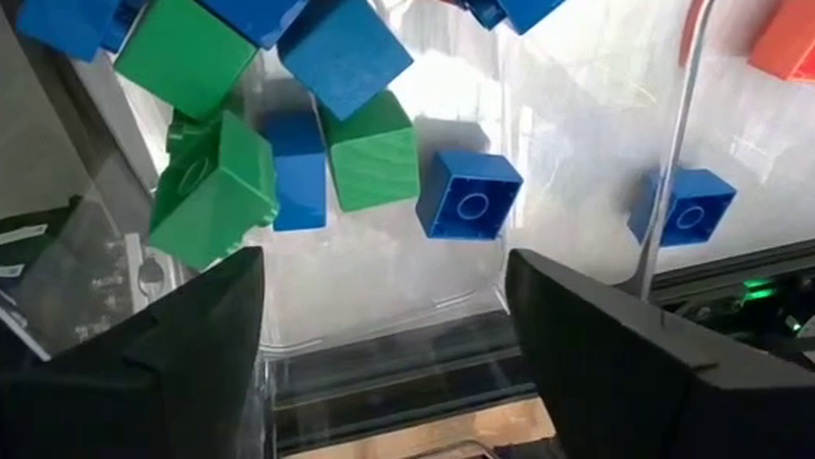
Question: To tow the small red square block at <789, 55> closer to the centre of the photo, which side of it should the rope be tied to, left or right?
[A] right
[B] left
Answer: B

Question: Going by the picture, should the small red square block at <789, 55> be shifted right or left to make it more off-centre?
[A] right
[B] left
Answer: A

